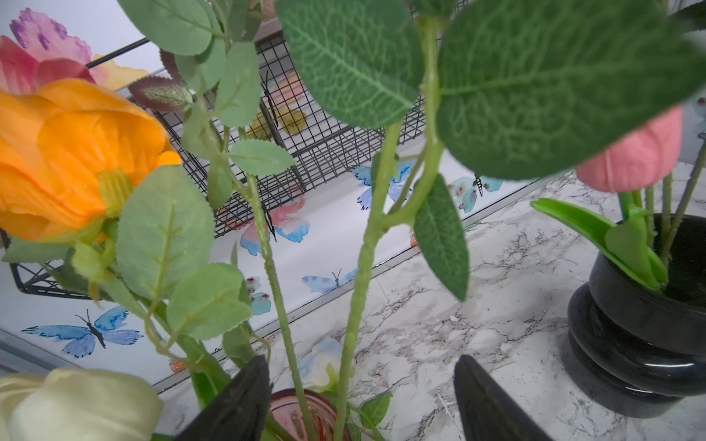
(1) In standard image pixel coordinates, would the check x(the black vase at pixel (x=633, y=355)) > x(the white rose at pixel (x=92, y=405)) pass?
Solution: yes
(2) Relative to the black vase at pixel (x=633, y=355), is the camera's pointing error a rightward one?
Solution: no
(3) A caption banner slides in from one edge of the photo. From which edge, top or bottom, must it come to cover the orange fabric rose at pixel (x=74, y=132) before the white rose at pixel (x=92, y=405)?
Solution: top
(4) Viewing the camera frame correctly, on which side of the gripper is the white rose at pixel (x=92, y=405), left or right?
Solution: left
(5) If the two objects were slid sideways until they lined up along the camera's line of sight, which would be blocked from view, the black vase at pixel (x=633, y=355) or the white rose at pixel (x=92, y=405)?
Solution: the black vase
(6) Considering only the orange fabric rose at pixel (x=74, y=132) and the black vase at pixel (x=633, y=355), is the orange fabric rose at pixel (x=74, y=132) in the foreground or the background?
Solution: the foreground
